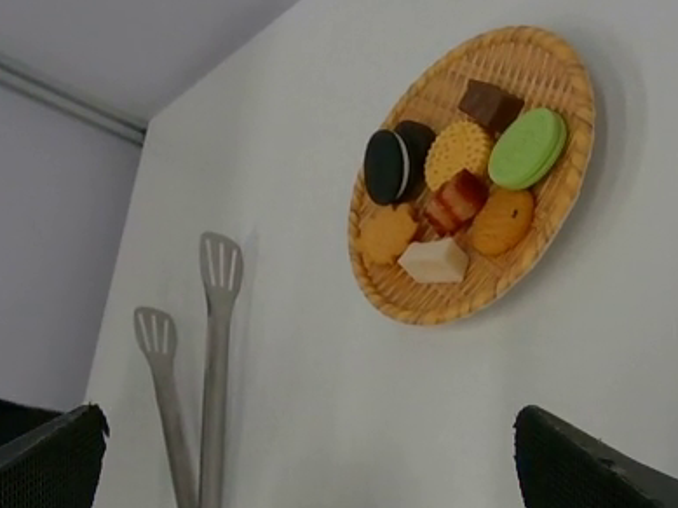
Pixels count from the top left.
Query: To close up the space between the gripper and the food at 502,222, which way should the gripper move sideways?
Result: right
Query: How should the woven plate at 525,60 be displaced, using the camera's left/right, up/down and forward/back directions, so that it sits where the food at 502,222 is? Answer in millimetres.
Result: 20 millimeters left; 95 millimeters down; 24 millimeters back
Query: Does a forward translation of 160 millimeters leave the gripper's fingertips short of the point level with the green round?
Result: yes
Query: right or left: gripper position relative to the green round in the photo?
Result: left
Query: which way does the green round move in the image to get to the woven plate at 525,60, up or down?
Result: up
